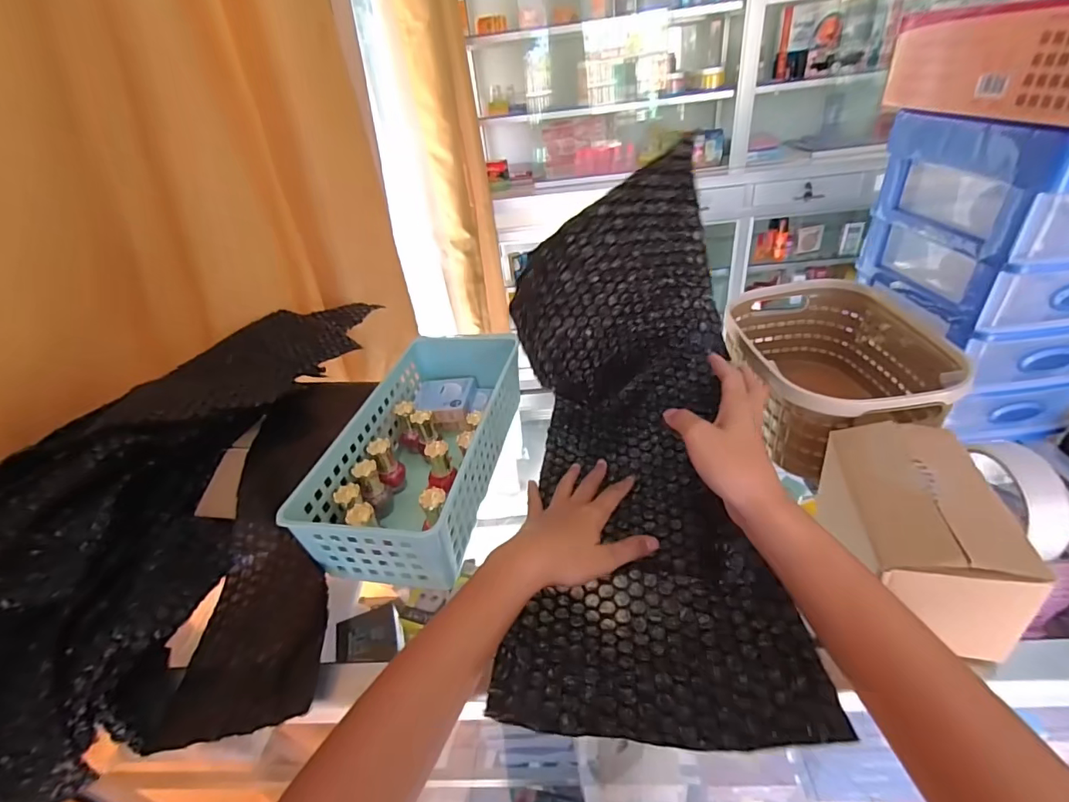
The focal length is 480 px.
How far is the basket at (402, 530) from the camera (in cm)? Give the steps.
Edges: (453, 336), (365, 581)
Real size ≈ 27.2 cm
Size in the image = √((453 - 365)² + (581 - 336)²) = 260 px
Depth = focal length × real size / size in the image = 480 × 27.2 / 260 = 50.2 cm
